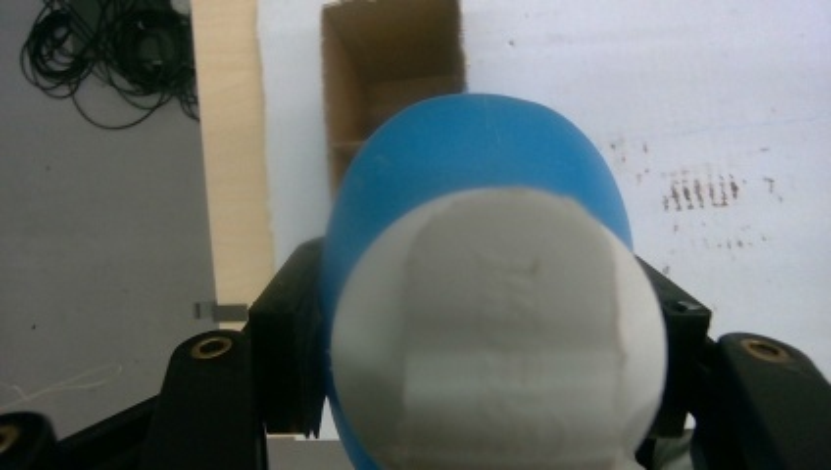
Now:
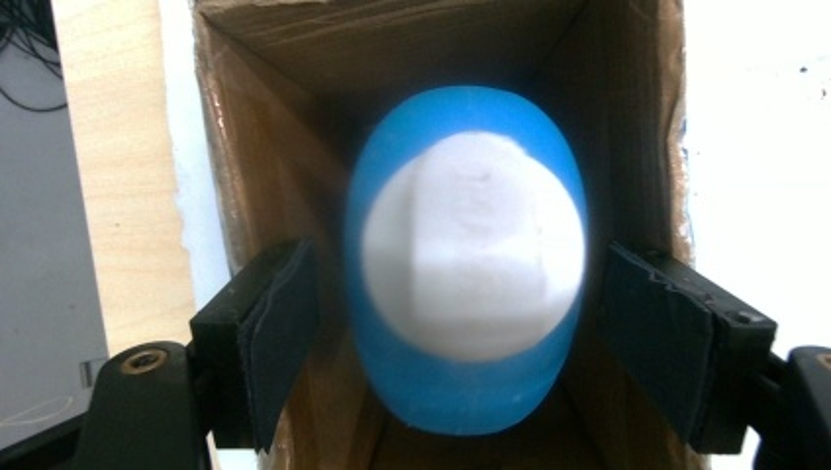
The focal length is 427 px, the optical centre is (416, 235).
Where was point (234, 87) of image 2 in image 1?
[338, 165]
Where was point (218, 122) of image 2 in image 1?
[335, 177]
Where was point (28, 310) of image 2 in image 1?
[88, 292]
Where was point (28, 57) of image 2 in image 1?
[104, 85]
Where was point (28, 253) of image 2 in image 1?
[91, 245]
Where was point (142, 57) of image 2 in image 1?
[250, 120]
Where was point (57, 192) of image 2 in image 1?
[119, 195]
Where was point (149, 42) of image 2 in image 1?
[256, 111]
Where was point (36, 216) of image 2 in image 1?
[100, 214]
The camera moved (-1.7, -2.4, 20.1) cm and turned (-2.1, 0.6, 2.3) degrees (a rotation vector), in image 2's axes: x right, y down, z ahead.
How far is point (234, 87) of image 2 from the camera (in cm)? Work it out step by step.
In image 1: (338, 165)
Lens distortion: small
With the camera's turn undone = (338, 165) rotated by (2.1, -0.6, -2.3) degrees = (330, 152)
Disparity in x = 330 − 234 = 96 px
Pixels from centre = 330 − 416 = -86 px
Depth = (focal length × move right − pixels from centre × move ahead) / disparity = (427 × (-1.7) − (-86) × 20.1) / 96 = (-725.9 − (-1728.6)) / 96 = 1002.7 / 96 = 10.4 cm
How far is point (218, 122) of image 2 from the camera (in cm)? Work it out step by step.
In image 1: (335, 177)
Lens distortion: small
With the camera's turn undone = (335, 177) rotated by (2.1, -0.6, -2.3) degrees = (327, 164)
Disparity in x = 327 − 218 = 109 px
Pixels from centre = 327 − 416 = -89 px
Depth = (focal length × move right − pixels from centre × move ahead) / disparity = (427 × (-1.7) − (-89) × 20.1) / 109 = (-725.9 − (-1788.9)) / 109 = 1063 / 109 = 9.8 cm
